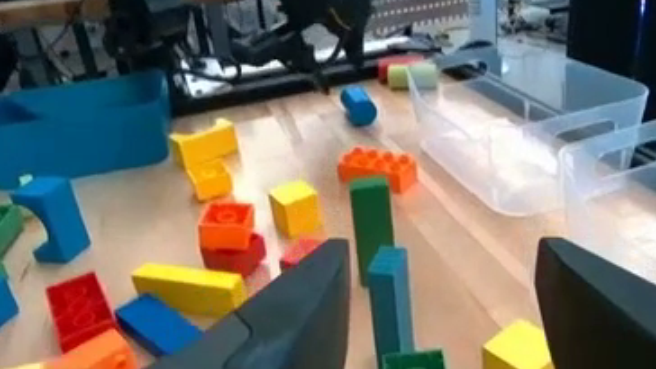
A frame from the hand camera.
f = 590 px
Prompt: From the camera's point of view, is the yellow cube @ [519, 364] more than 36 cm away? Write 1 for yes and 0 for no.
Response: 0

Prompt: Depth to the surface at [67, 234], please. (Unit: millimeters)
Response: 467 mm

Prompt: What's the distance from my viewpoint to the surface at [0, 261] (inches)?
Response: 17.5 in

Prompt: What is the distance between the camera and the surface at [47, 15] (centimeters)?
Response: 203.3 cm

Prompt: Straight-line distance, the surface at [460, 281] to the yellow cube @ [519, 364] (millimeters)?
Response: 110 mm

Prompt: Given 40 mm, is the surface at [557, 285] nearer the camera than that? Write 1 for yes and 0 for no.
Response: 0

